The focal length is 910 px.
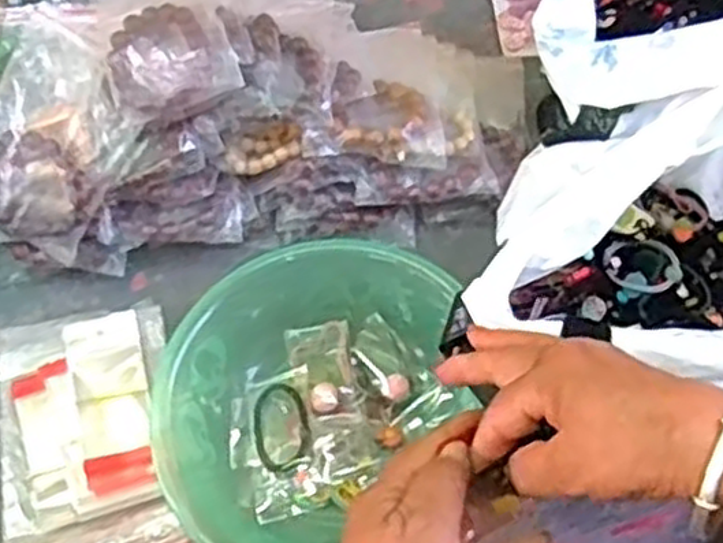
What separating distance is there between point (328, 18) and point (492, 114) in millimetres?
164

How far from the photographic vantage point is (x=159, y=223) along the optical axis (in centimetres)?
71.4

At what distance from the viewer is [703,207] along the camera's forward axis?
0.72 meters

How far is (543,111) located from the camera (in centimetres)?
79.7

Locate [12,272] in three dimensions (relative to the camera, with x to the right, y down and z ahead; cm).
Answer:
(-27.4, -0.2, 74.4)

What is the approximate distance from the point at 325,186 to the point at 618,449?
1.331 feet

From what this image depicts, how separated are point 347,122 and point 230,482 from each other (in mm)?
278

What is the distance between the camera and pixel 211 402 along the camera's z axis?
2.187ft

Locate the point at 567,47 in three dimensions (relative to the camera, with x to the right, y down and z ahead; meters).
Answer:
(0.164, -0.178, 0.693)

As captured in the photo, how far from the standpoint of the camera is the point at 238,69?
64.5 cm

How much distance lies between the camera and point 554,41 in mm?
698

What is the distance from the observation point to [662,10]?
2.542ft

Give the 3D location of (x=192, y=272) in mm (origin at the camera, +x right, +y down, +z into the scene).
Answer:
(-135, -1, 750)

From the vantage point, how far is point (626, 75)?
712 millimetres

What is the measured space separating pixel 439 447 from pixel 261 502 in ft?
0.86

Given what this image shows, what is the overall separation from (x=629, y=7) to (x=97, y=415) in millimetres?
562

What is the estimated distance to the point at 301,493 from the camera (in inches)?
25.68
